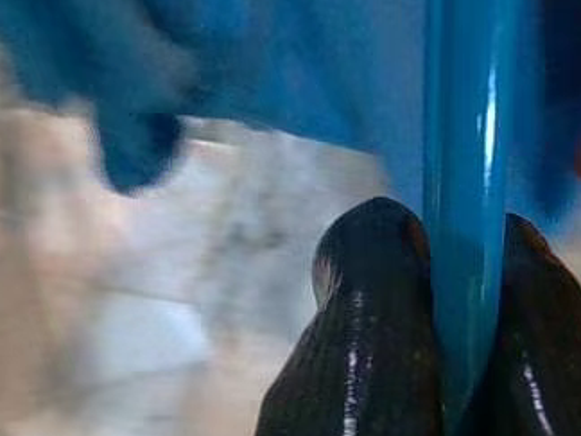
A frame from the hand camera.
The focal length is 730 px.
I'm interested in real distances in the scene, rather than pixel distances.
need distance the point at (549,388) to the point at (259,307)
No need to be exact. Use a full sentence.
A straight line from the point at (549,388) to the point at (259,307) would be 80 cm long.
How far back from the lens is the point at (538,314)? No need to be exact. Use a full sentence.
In this image, the depth of the point at (538,314) is roughly 7 cm.
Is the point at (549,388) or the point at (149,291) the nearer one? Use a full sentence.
When the point at (549,388) and the point at (149,291) are compared by distance to the camera, the closer is the point at (549,388).
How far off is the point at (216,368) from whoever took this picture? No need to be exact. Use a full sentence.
Measured from the camera, the point at (216,368) is 83 cm away.
